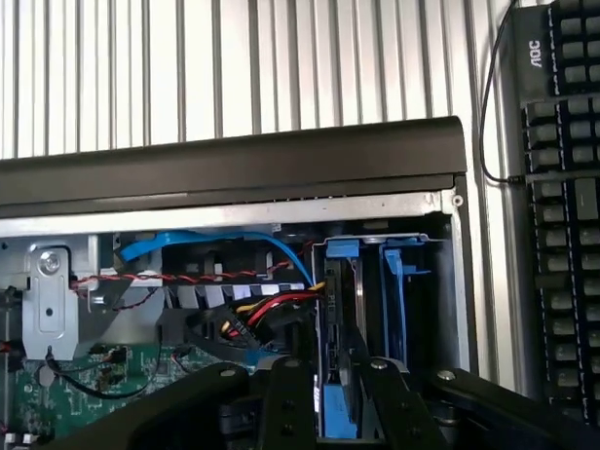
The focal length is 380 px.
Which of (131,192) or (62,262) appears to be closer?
(131,192)

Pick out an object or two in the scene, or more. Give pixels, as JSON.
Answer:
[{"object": "blue cable", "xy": [184, 237]}, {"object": "disk", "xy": [338, 325]}]

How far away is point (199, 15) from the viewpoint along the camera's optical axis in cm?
40.6

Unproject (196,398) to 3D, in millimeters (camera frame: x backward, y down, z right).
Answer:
(-89, 41, -24)

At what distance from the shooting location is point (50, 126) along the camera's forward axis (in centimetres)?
42.6

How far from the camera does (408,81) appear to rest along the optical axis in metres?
0.36

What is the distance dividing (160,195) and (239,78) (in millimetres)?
233

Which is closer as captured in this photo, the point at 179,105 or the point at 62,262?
the point at 62,262

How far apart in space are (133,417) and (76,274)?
249mm

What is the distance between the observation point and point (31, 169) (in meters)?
0.22

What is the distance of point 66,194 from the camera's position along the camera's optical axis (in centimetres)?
21.2

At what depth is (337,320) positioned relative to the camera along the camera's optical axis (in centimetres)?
19.9

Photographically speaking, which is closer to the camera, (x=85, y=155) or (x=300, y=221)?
(x=300, y=221)

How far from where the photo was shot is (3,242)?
0.991ft

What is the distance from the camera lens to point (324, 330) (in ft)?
0.67

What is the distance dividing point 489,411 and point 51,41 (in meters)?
0.54

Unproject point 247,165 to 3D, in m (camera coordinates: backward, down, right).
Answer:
(-0.194, -0.030, -0.026)

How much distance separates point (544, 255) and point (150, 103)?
1.307ft
